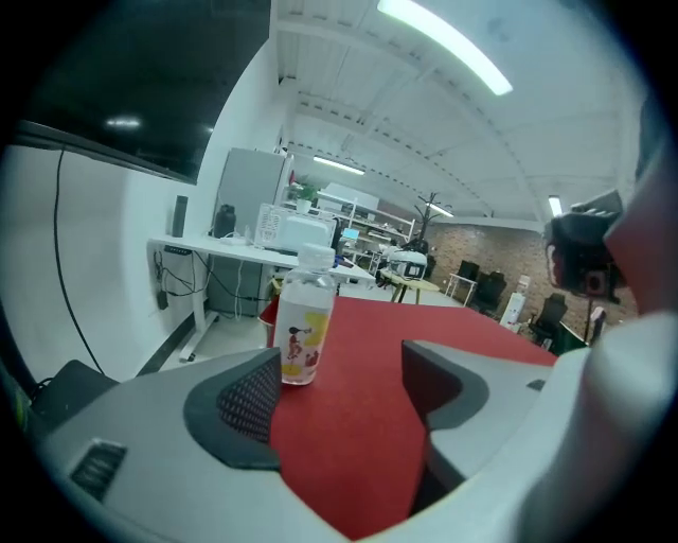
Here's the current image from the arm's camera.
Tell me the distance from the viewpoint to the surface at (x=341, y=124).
210.3 cm
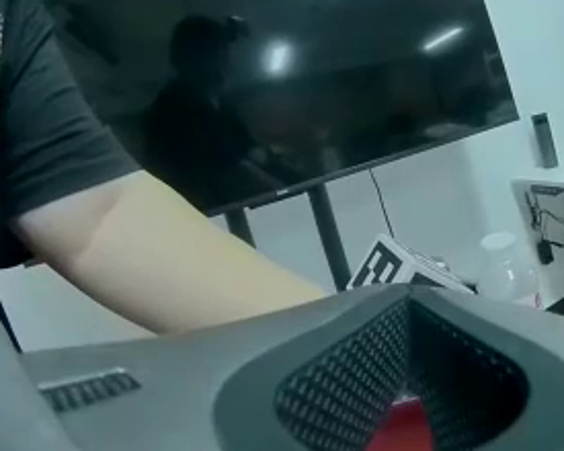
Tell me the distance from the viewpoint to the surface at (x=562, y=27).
77.3 cm
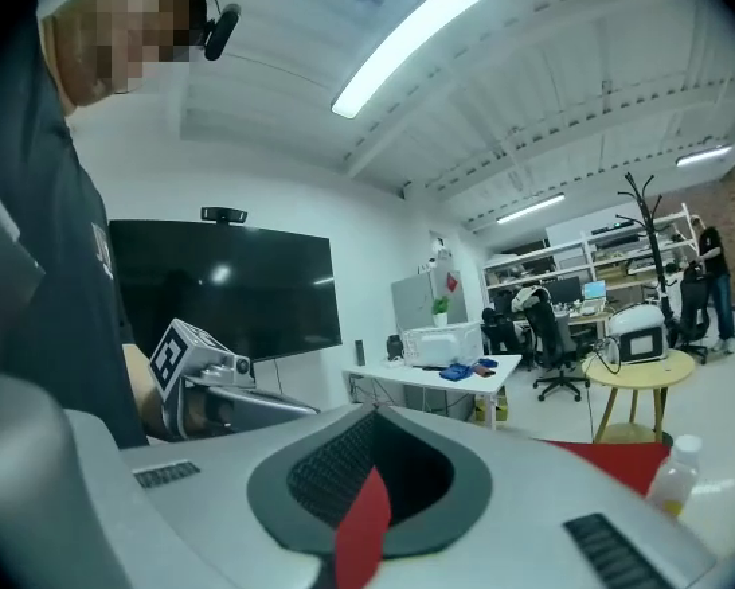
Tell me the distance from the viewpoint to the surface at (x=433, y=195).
272.1 cm
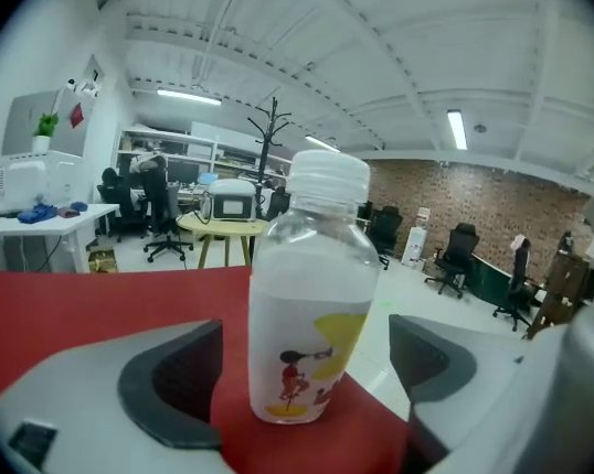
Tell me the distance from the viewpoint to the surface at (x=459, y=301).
188.7 cm
